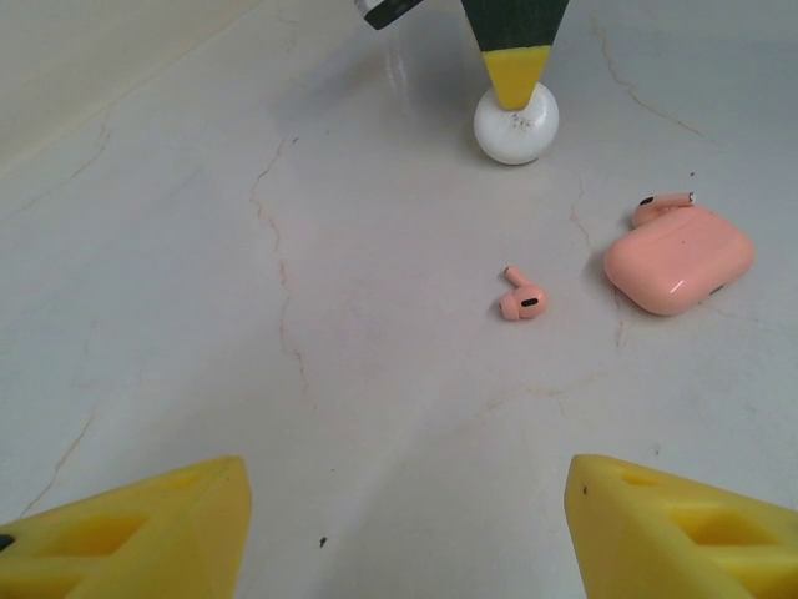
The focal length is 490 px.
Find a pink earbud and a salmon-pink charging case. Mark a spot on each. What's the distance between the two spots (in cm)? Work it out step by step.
Pink earbud: at (528, 302), depth ≈ 22.4 cm
Salmon-pink charging case: at (682, 252), depth ≈ 21.5 cm
Gap in the image plane ≈ 7.0 cm
Depth gap = 22.4 - 21.5 = 0.9 cm
Straight-line distance = sqrt(gap in the image plane^2 + depth gap^2) = sqrt(7.0^2 + 0.9^2) = 7.1 cm
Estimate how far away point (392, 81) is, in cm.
39.3
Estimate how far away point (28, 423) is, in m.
0.25
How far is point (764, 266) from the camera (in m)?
0.23
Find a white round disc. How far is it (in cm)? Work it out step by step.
Pixel: (514, 136)
Opposite edges: (474, 130), (558, 120)
Size in pixels = sqrt((558 - 474)^2 + (130 - 120)^2) = 85 px
True size ≈ 5.0 cm
Depth = focal length * true size / size in pixels = 490 * 5.0 / 85 = 28.8 cm
